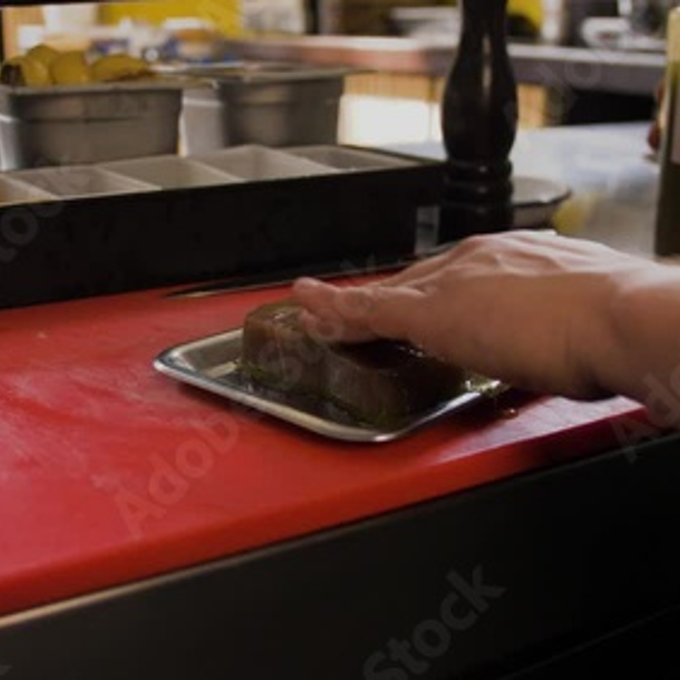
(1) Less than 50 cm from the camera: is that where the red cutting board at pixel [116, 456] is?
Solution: no
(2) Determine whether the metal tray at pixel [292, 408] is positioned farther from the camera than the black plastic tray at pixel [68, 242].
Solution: no
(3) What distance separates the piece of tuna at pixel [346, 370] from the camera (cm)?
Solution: roughly 91.6 cm
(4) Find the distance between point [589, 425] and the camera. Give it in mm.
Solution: roughly 909 mm
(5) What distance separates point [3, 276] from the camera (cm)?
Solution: roughly 110.4 cm
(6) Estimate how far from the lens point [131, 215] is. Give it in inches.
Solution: roughly 44.7 in
